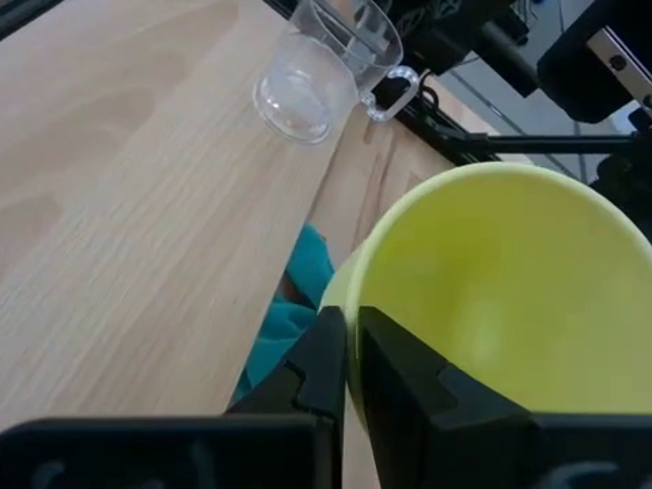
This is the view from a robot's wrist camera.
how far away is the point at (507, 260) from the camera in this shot 14.3 centimetres.
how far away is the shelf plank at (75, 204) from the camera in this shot 21.3 centimetres.
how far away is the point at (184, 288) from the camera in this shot 22.5 centimetres.
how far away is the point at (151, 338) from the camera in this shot 20.5 centimetres.
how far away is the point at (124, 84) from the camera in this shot 26.0 centimetres.
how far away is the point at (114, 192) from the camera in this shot 22.7 centimetres.
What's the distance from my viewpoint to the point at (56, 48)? 24.4 centimetres.
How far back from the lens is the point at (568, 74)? 20.0 centimetres.
